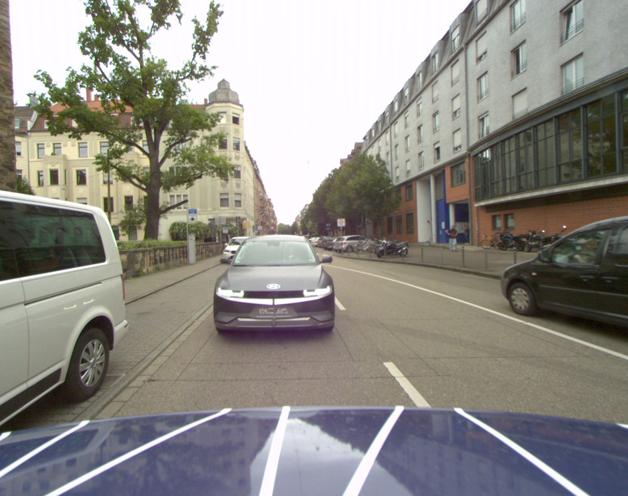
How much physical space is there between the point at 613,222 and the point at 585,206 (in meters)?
1.60

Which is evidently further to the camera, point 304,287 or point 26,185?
point 26,185

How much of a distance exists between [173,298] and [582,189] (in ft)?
58.5

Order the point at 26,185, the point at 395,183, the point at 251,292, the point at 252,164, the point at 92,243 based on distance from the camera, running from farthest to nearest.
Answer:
the point at 252,164, the point at 395,183, the point at 26,185, the point at 251,292, the point at 92,243

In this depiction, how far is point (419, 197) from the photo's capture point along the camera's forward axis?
121ft

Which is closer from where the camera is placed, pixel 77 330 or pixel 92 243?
pixel 77 330

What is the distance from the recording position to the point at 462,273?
14.4 metres

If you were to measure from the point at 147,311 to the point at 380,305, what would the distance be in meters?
5.50

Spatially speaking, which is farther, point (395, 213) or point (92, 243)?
point (395, 213)

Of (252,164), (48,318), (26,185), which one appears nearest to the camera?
(48,318)

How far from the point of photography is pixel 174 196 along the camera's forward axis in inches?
1642

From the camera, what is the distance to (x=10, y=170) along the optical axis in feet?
34.9

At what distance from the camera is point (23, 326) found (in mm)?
2337

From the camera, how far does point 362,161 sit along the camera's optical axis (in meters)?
44.7

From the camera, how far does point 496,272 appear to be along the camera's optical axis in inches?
542

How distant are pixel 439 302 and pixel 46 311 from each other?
8.18 m

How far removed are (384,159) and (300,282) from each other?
150 ft

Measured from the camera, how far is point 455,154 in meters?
28.5

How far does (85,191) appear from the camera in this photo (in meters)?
40.5

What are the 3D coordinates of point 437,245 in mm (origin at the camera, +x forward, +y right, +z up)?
(30852, 10794, 281)

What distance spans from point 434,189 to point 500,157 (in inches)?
470

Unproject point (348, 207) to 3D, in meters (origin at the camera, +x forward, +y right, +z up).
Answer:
(45.93, 4.46, 5.46)

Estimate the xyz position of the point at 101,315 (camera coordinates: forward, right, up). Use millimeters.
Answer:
(3381, -2250, -716)
